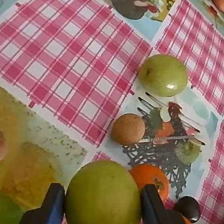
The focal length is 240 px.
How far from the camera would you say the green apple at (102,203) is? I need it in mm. 96 mm
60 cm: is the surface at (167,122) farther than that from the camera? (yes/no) No
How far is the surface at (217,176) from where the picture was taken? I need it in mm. 255 mm
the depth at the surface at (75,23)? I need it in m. 0.209 m
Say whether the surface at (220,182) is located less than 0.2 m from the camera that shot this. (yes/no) No
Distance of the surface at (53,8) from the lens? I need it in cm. 20.1 cm
